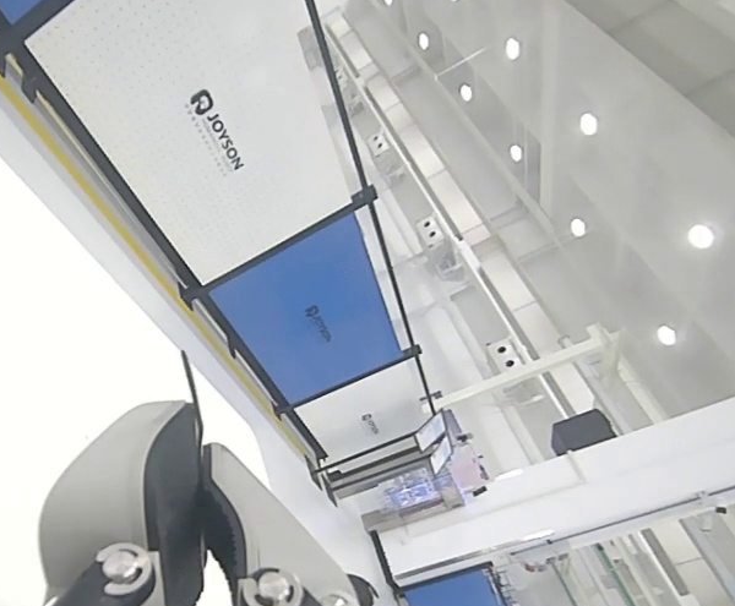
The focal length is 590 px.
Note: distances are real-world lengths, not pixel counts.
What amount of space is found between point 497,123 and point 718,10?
2.57 m

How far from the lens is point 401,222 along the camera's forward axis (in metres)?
6.81

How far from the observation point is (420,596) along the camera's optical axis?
12.583 feet

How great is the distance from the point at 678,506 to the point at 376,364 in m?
1.98

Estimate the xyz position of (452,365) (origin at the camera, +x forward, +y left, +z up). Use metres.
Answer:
(6.083, -0.829, -0.654)

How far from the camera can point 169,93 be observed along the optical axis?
212.8 cm

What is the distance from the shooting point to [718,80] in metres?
5.04

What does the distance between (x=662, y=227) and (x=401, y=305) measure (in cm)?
311.9

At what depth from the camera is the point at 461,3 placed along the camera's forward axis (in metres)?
6.93

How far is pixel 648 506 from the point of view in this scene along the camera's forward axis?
379.7 cm

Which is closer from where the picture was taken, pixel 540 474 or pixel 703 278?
pixel 540 474

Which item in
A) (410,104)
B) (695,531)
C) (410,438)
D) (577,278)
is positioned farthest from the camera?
(410,104)

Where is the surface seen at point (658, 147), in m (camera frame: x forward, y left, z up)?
(5.375, -2.072, 1.080)

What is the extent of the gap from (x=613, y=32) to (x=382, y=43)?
2954mm

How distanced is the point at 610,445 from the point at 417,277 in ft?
9.63

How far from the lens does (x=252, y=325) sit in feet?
9.99

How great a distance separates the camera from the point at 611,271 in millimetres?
6035

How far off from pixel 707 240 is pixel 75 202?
468.3 centimetres

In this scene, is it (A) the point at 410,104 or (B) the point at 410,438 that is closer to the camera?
(B) the point at 410,438

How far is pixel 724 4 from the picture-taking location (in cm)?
444.7

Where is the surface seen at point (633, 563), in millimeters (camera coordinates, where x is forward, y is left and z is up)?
(5198, -2256, -2253)

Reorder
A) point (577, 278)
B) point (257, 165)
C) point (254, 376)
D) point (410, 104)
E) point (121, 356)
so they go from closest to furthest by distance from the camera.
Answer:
point (121, 356)
point (257, 165)
point (254, 376)
point (577, 278)
point (410, 104)

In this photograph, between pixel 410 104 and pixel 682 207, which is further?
pixel 410 104
